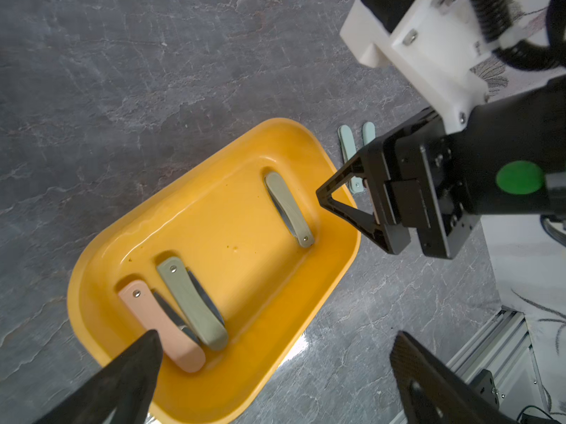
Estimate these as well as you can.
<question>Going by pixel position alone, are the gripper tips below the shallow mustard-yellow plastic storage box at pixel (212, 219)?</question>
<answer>Yes</answer>
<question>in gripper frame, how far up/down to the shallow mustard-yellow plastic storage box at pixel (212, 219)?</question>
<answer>Down 0.036 m</answer>
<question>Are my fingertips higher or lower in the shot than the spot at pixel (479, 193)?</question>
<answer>Lower</answer>
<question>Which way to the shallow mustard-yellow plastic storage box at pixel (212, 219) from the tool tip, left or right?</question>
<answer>Left</answer>
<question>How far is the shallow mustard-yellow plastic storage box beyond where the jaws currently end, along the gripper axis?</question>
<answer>0.160 m</answer>
